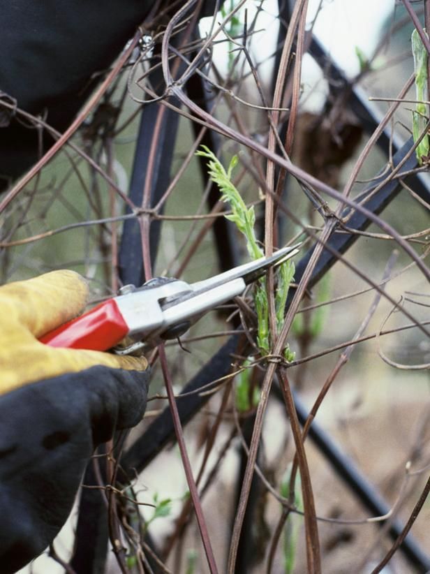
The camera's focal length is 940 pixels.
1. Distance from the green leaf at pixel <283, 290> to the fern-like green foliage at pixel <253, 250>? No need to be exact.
approximately 3 cm
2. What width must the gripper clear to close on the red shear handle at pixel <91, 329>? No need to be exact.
approximately 2 cm
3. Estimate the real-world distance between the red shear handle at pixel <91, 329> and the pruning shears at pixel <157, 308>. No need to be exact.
approximately 4 cm
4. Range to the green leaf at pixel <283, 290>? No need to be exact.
approximately 52 cm
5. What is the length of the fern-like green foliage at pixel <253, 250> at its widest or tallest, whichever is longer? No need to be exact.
approximately 13 cm
